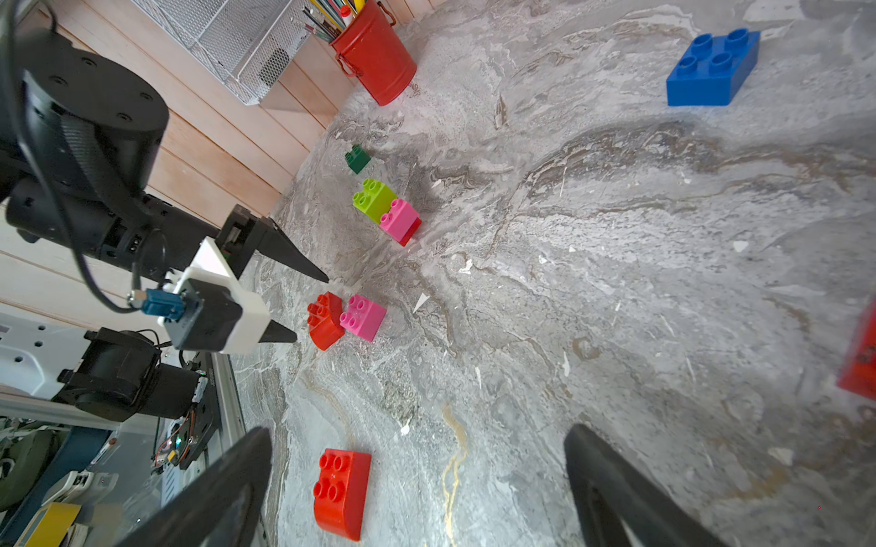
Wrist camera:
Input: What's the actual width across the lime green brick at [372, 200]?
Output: 3.2 cm.
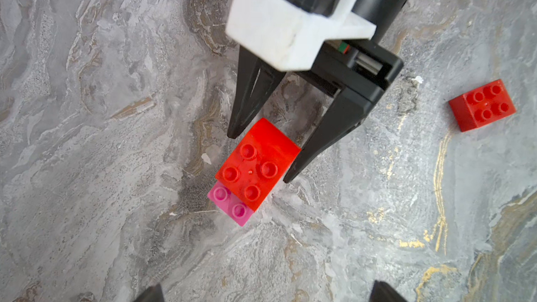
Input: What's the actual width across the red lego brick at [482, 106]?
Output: 3.1 cm.
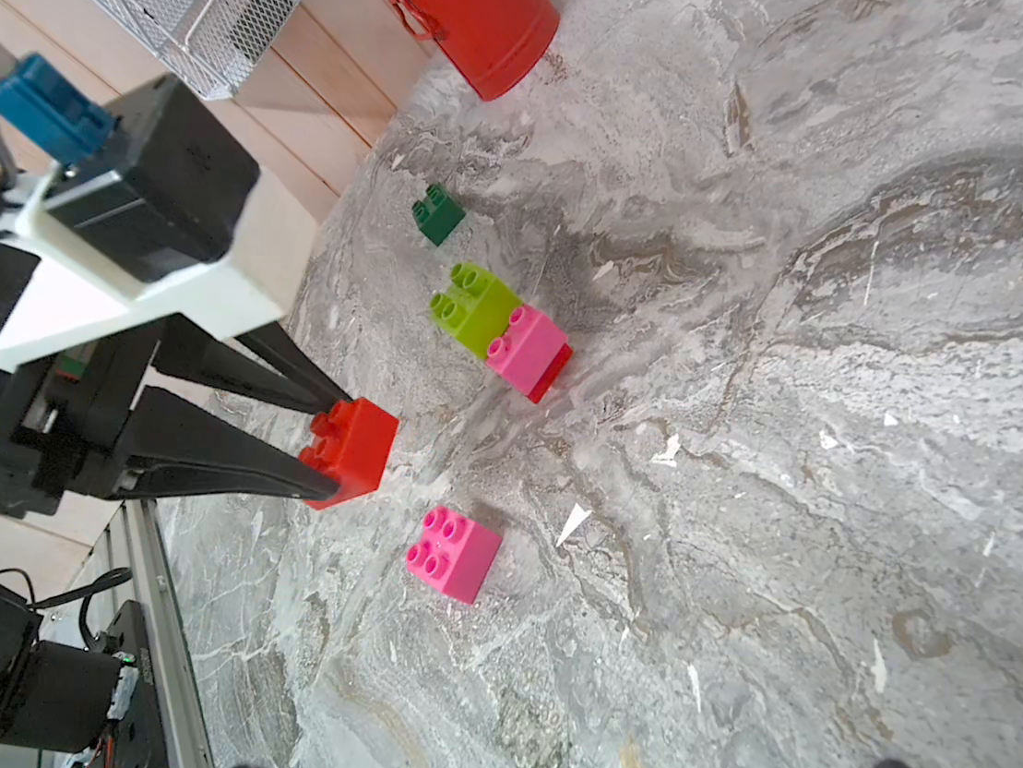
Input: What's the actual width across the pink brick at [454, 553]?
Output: 3.4 cm.
